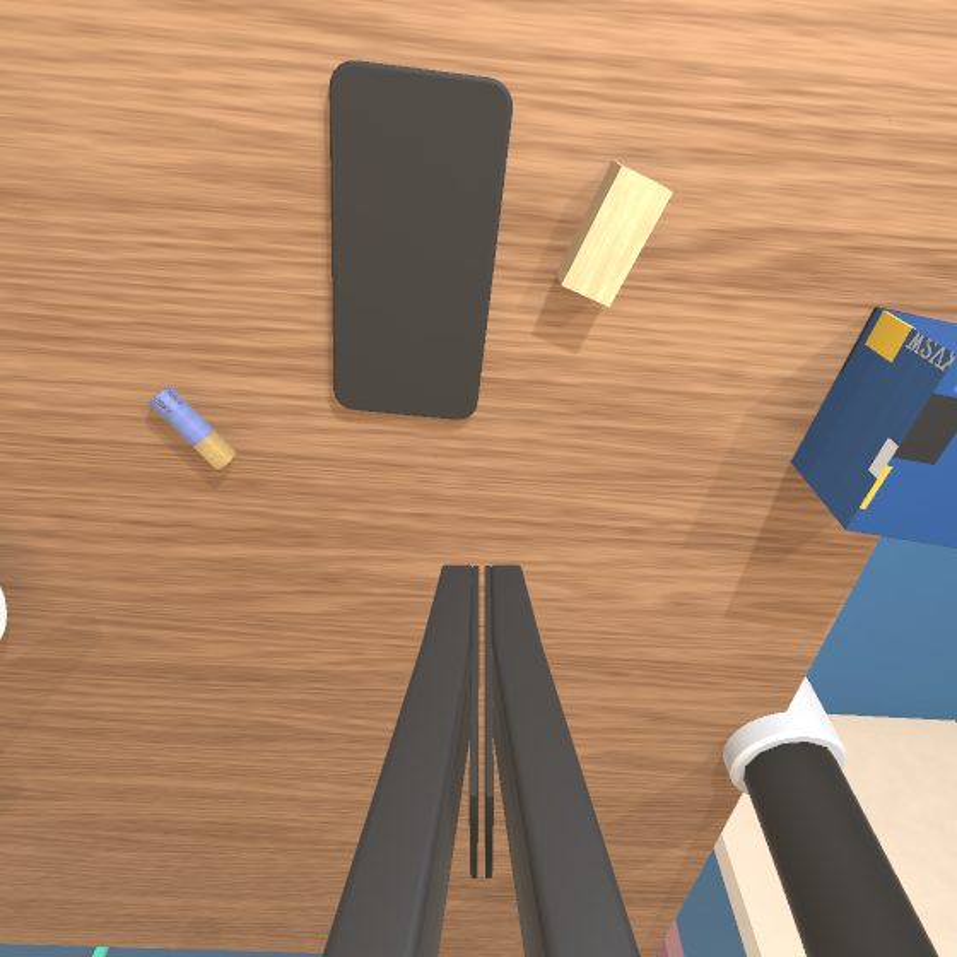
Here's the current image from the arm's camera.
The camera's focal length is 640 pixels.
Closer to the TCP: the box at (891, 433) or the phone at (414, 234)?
phone

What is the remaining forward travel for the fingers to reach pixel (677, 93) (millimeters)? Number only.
240

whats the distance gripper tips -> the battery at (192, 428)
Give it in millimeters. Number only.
288

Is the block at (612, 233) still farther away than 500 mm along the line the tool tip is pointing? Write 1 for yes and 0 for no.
0

